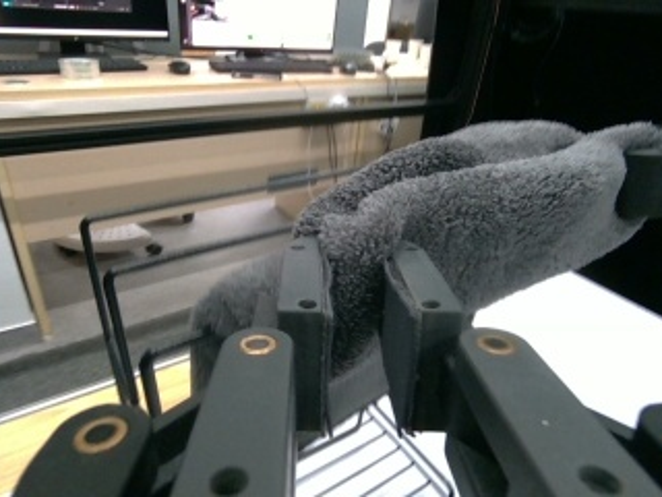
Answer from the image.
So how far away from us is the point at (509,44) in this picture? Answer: 146.1cm
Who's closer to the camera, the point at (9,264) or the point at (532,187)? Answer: the point at (532,187)
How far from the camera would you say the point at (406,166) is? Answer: 12.6cm
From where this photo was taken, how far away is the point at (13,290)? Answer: 120.8cm
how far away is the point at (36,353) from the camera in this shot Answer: 128.6cm
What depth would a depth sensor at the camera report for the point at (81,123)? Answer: 113.4cm
